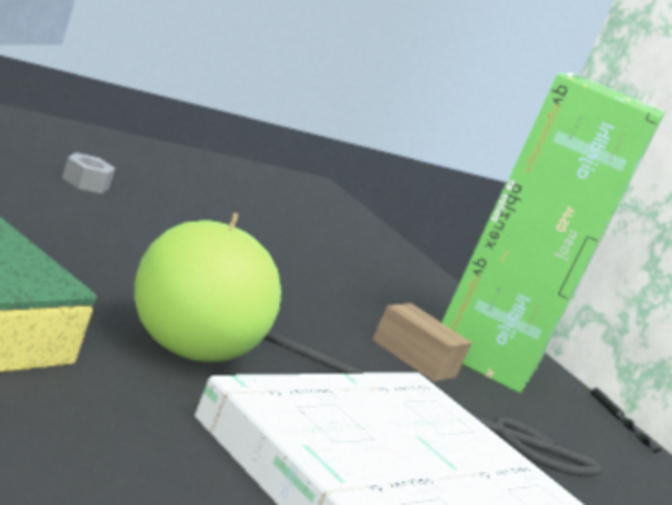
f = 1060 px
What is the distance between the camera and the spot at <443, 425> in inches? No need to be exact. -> From the lens, the spot at <443, 425> is about 23 inches away.
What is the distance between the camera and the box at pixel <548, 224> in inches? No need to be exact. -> From the lens, the box at pixel <548, 224> is about 28 inches away.
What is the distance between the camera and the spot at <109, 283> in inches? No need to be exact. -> From the lens, the spot at <109, 283> is about 25 inches away.
